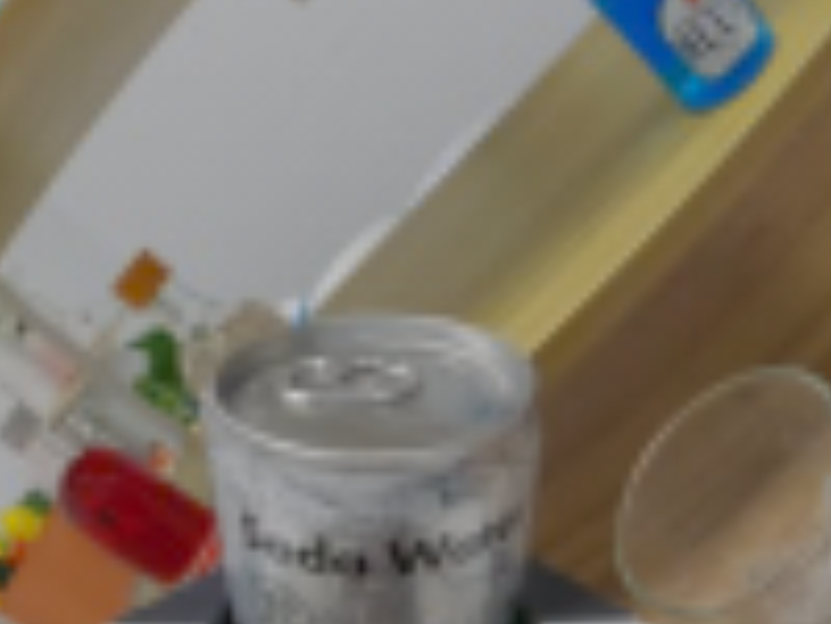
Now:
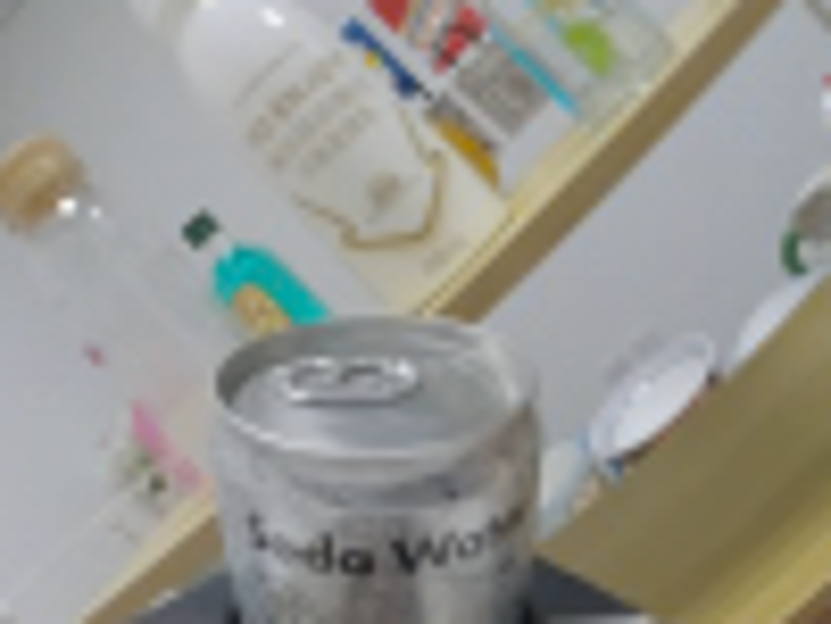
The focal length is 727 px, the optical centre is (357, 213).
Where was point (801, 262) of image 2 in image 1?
hidden
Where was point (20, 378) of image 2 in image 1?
out of view
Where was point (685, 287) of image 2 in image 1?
hidden
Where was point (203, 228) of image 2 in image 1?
out of view
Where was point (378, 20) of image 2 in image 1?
out of view
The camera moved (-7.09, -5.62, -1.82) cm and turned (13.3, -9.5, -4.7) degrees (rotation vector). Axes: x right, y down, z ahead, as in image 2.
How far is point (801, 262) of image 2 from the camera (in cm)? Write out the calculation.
Match in image 1: hidden, so can't triangulate
Depth by eye: about 62.3 cm
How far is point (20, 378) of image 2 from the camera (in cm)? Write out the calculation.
Match in image 1: out of view, so can't triangulate
Depth by eye: about 148.9 cm
